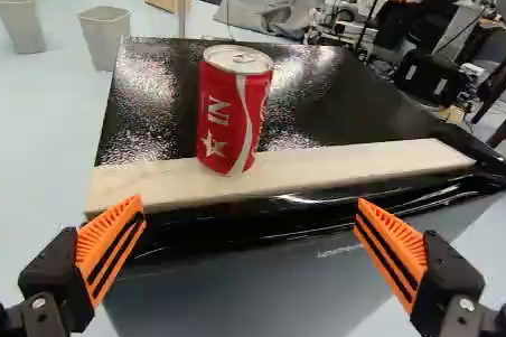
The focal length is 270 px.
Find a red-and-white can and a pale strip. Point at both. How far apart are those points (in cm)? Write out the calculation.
Red-and-white can: pixel (235, 72), depth ~ 18.9 cm
Pale strip: pixel (170, 184), depth ~ 24.4 cm
Difference across the image ~ 10.7 cm
Depth difference = 24.4 - 18.9 = 5.5 cm
Total distance = sqrt(difference across the image**2 + depth difference**2) = sqrt(10.7**2 + 5.5**2) = 12.0 cm
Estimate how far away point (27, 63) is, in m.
1.92
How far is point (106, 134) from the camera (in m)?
0.28
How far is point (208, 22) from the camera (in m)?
3.26
